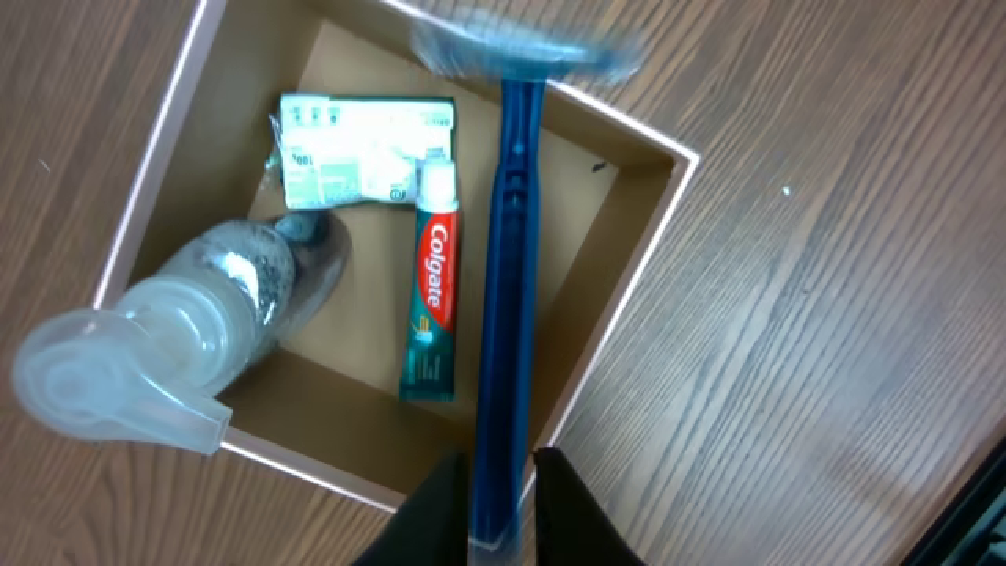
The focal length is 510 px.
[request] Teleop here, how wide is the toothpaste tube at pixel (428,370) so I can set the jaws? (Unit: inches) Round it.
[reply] Measured across, the toothpaste tube at pixel (428,370) comes to 1 inch.
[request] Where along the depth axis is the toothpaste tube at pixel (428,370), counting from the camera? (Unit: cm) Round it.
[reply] From where the picture was taken, the toothpaste tube at pixel (428,370) is about 29 centimetres away.
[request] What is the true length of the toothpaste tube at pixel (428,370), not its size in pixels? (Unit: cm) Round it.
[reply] The overall length of the toothpaste tube at pixel (428,370) works out to 14 centimetres.
